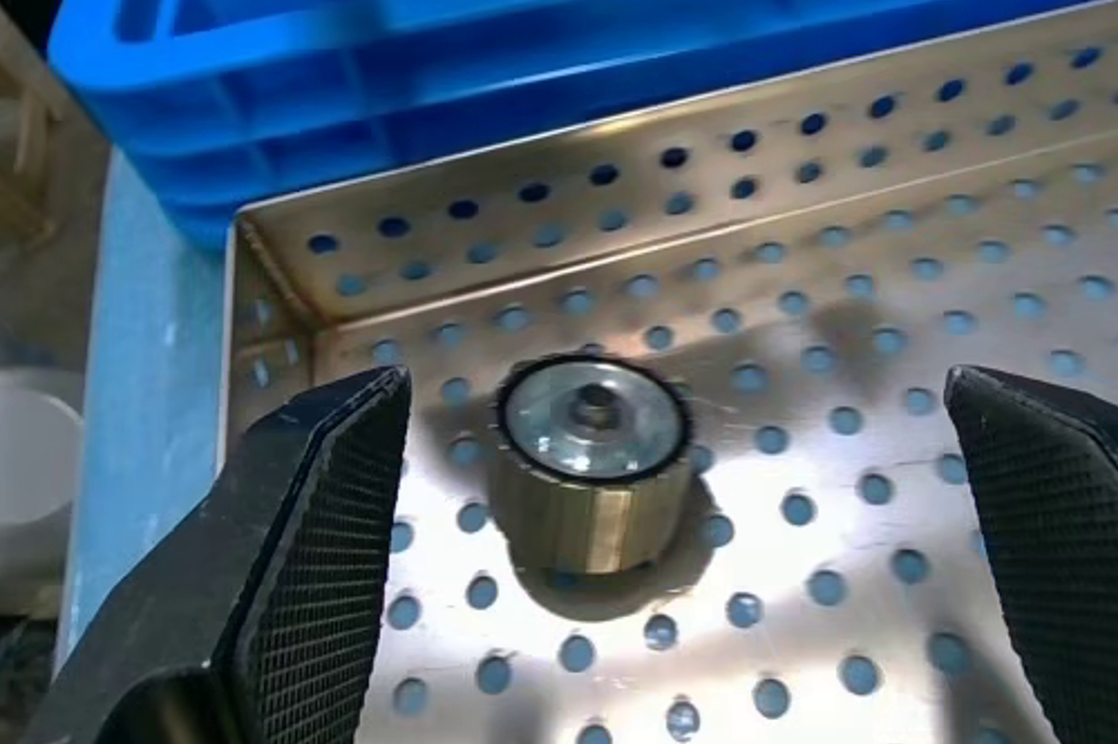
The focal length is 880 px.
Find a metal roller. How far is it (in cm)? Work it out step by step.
Position in the image: (593, 468)
Edge pixels: (588, 573), (595, 356)
Size in pixels = sqrt((595 - 588)^2 + (573 - 356)^2) = 217 px
Actual size: about 3.7 cm
Distance from the camera = focal length * actual size / size in pixels = 880 * 3.7 / 217 = 15.0 cm
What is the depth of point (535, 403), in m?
0.148
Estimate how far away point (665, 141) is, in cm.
17.5
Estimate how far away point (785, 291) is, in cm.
18.8
